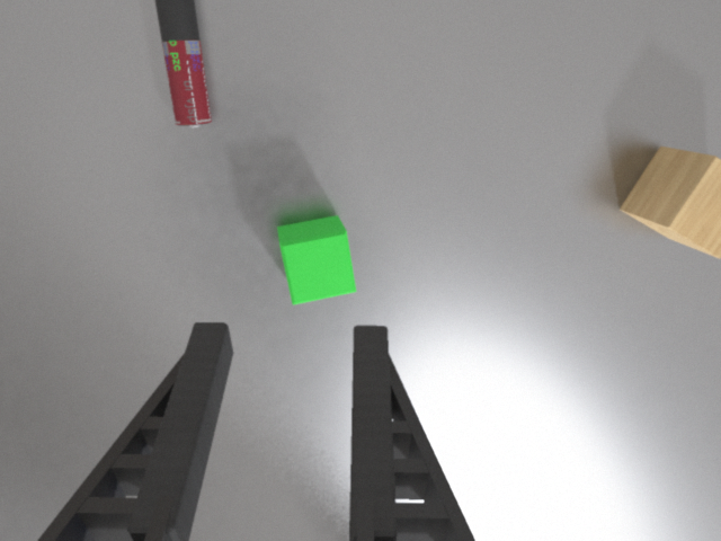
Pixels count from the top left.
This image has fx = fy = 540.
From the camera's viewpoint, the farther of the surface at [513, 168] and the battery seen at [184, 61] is the surface at [513, 168].
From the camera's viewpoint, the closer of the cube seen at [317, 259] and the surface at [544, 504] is the cube seen at [317, 259].
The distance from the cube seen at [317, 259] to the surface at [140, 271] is 83mm.
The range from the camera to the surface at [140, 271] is 244mm.
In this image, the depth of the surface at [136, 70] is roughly 217mm.
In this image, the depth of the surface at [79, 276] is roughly 240mm.
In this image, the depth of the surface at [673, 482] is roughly 351mm.
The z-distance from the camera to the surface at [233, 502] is 296mm.
